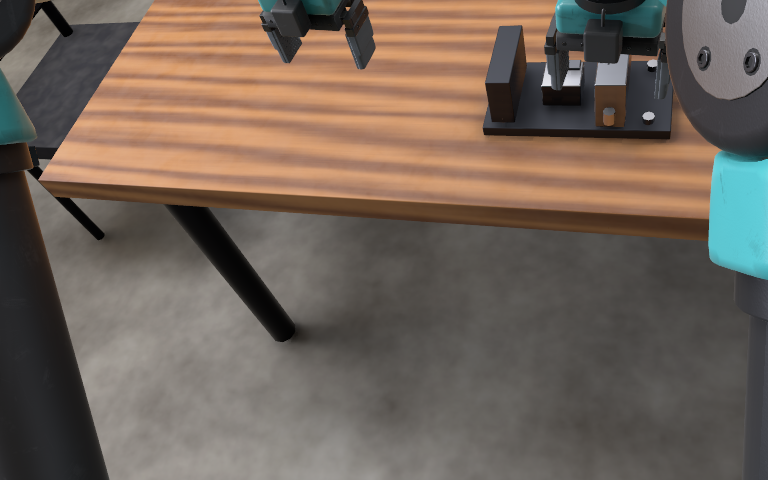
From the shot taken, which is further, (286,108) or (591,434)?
(591,434)

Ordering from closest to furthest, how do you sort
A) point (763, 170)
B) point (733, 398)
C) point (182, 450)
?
point (763, 170) < point (733, 398) < point (182, 450)

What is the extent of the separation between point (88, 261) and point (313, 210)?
4.474 ft

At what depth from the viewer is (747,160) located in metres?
0.257

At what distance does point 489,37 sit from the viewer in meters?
1.171

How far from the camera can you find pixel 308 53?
1.268 metres

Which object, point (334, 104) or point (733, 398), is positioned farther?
point (733, 398)

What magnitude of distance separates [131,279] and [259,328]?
19.33 inches

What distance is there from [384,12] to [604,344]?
2.945 ft

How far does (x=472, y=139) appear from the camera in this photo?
3.444ft

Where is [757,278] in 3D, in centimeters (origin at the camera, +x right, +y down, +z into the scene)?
(13.9, 1.4, 26.0)

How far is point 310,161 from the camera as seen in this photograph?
110.9 centimetres

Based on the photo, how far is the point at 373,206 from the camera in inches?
41.18

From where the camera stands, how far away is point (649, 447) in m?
1.463

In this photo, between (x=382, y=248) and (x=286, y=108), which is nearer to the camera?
(x=286, y=108)

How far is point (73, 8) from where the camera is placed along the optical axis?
3.116 meters

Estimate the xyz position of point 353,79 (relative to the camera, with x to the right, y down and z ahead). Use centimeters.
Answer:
(-5.2, -27.5, 119.6)

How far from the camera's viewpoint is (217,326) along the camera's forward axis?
1.919 metres

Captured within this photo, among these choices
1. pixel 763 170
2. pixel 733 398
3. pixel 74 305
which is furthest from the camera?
pixel 74 305

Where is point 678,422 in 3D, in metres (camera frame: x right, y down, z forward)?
(0.623, 0.386, 1.477)

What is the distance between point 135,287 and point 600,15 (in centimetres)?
174.8

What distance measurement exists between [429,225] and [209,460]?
832mm

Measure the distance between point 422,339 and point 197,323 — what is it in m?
0.648
